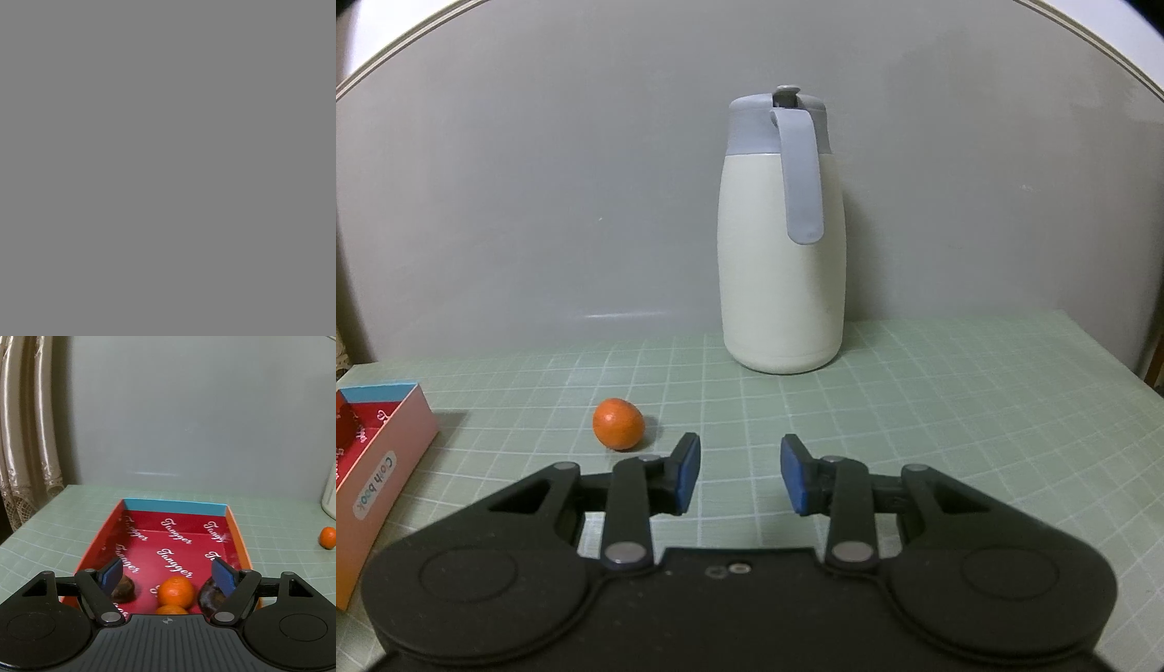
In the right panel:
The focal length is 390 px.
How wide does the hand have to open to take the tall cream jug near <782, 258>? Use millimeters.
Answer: Approximately 120 mm.
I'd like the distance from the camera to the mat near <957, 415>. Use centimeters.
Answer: Around 29.9 cm.
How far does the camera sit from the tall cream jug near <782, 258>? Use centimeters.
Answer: 32.0 cm.
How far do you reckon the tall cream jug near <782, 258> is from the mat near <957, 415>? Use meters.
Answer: About 0.207 m, straight-line.
